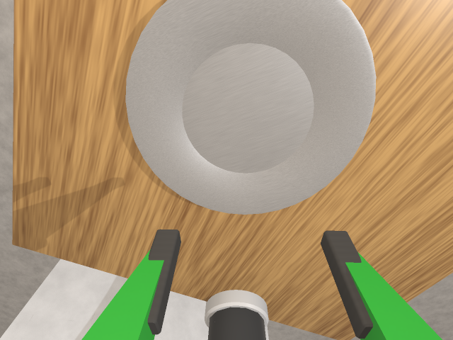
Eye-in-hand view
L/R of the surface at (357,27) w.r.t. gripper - Right.
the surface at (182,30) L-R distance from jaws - Left: 4.1cm.
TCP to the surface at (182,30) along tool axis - 12.2cm.
